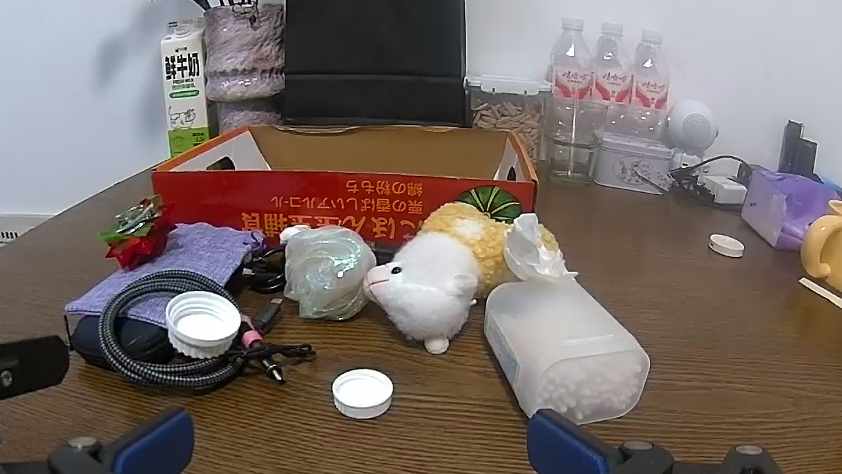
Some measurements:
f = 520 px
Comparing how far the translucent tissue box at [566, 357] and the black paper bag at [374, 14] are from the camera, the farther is the black paper bag.
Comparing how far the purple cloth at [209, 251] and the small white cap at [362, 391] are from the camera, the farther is the purple cloth.
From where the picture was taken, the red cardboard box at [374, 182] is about 380 millimetres away.
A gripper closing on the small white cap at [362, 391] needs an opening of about 30 millimetres.
